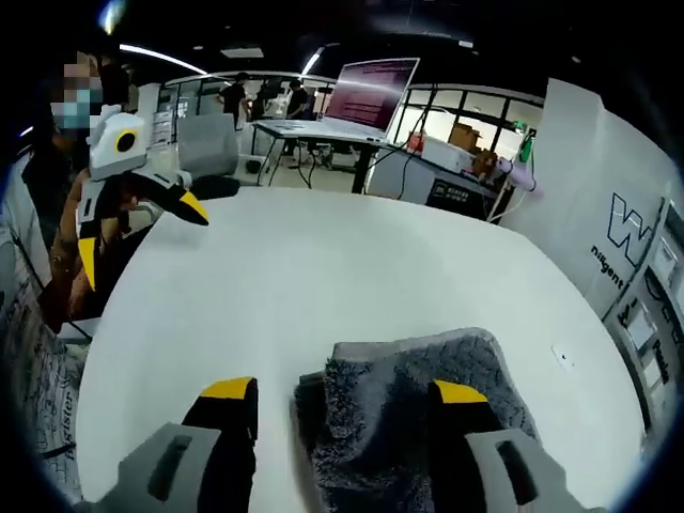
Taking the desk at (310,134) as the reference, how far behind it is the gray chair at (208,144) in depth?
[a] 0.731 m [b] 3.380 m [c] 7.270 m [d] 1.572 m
[a] 0.731 m
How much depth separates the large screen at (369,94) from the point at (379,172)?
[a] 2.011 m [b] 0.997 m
[a] 2.011 m
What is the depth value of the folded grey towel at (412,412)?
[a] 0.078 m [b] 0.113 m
[b] 0.113 m
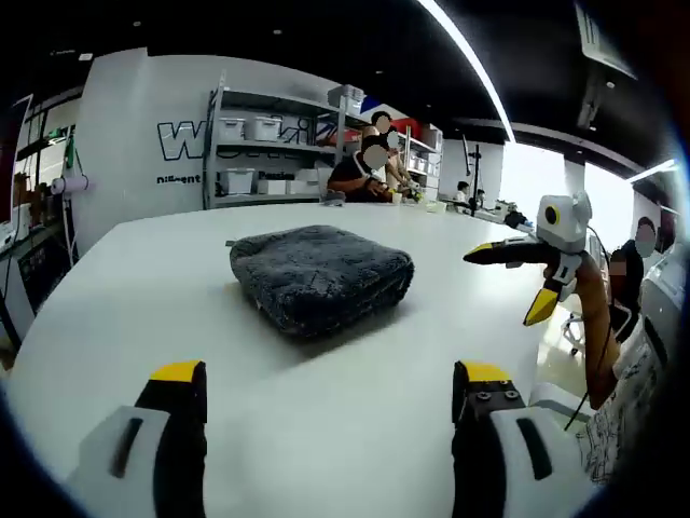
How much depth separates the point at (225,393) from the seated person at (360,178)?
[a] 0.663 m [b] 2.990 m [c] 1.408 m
[c] 1.408 m
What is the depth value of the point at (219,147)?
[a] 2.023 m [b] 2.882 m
[a] 2.023 m
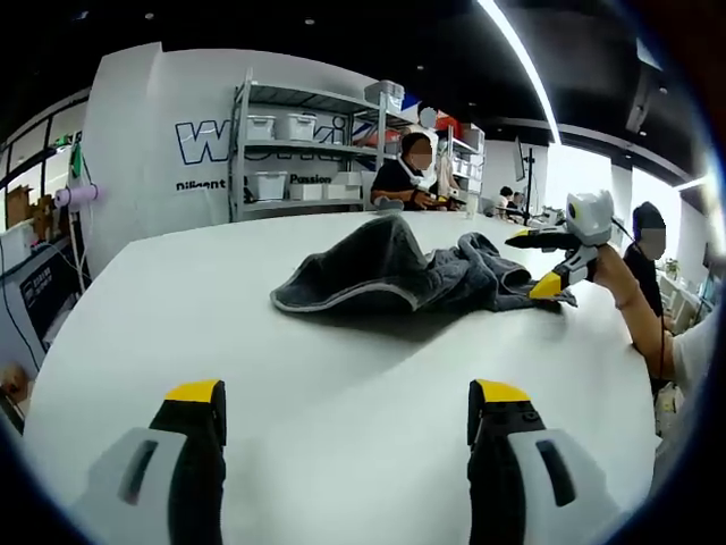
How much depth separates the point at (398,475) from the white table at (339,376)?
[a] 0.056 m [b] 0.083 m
[b] 0.083 m
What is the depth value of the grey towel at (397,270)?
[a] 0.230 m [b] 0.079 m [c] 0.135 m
[a] 0.230 m
